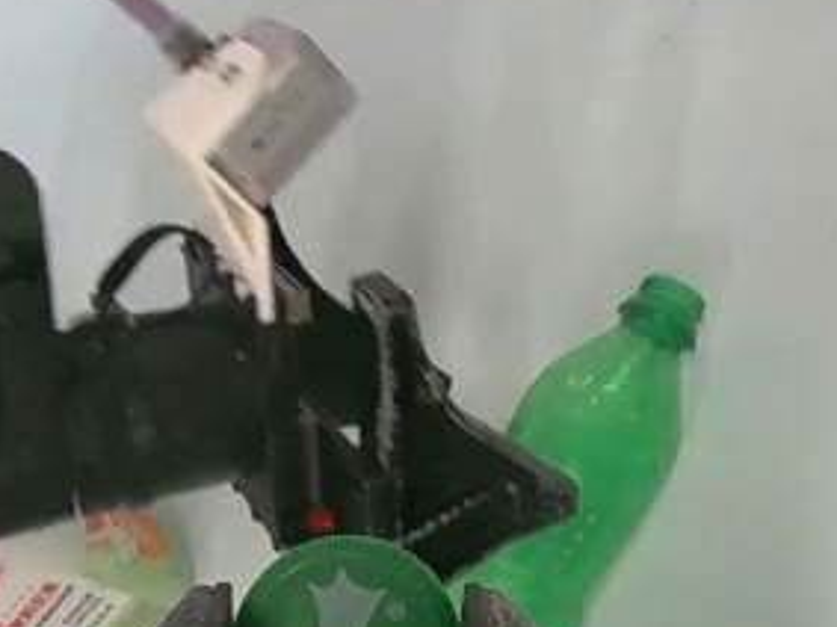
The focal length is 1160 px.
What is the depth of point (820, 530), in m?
0.42
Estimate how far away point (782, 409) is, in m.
0.43
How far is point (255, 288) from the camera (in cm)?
32.2
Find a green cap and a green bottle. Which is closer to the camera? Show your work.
Green cap: pixel (350, 625), depth ≈ 14.2 cm
Green bottle: pixel (598, 418), depth ≈ 41.2 cm
Comparison: 14.2 < 41.2
Closer: green cap
